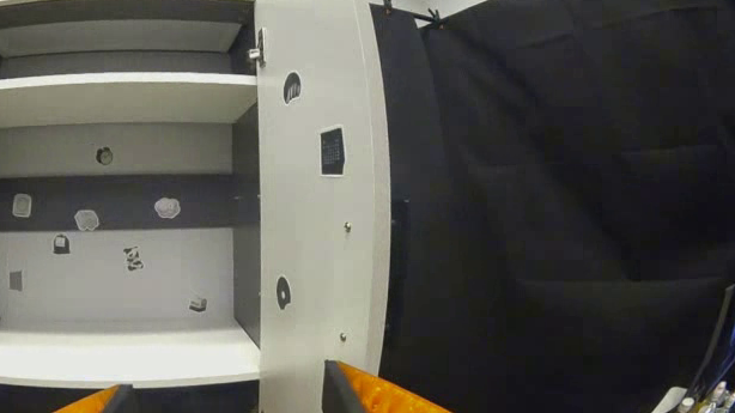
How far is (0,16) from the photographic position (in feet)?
0.977

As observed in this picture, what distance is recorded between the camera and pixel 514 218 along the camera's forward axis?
1.194m

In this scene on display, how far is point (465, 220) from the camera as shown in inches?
50.95

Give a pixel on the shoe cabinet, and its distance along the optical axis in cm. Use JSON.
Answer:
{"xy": [105, 176], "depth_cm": 61.9}

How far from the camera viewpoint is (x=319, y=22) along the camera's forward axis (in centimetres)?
33.4

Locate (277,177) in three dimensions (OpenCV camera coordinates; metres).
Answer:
(-0.110, -0.040, 0.459)

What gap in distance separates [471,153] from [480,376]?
85.8cm

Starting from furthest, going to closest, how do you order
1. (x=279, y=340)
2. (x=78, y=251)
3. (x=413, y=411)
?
(x=78, y=251), (x=279, y=340), (x=413, y=411)

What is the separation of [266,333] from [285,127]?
31.7cm

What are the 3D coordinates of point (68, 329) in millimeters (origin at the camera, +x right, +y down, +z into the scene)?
(-542, 275, 523)

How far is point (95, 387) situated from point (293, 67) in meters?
0.545

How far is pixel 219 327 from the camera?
2.292 ft

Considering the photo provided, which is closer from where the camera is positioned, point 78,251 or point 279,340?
point 279,340

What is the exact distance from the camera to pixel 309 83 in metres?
0.365

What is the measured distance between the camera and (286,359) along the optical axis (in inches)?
16.98

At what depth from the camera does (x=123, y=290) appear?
63.9 cm

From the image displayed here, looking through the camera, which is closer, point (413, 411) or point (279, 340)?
point (413, 411)

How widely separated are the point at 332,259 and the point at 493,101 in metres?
1.104
